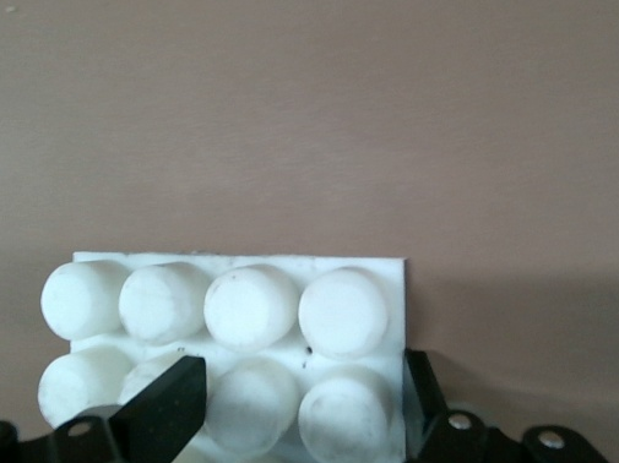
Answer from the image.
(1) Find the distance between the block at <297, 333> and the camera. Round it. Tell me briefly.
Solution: Approximately 6 inches.
